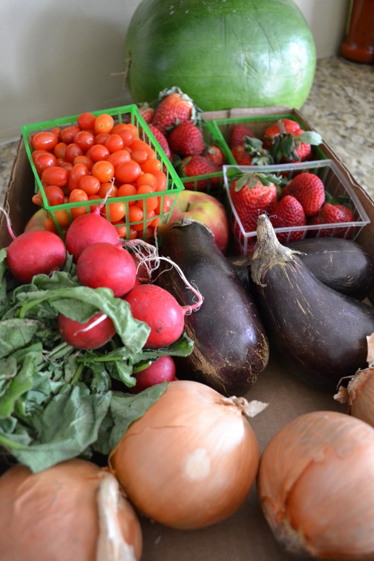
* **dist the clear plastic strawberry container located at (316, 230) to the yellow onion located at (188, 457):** 0.26 metres
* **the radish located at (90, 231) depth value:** 0.42 metres
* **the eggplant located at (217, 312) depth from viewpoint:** 0.43 metres
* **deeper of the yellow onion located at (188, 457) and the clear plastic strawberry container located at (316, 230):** the clear plastic strawberry container
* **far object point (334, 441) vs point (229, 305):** point (229, 305)
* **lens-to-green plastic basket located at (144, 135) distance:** 0.56 metres
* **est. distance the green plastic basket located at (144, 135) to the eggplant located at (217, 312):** 0.21 metres
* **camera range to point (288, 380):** 0.48 metres
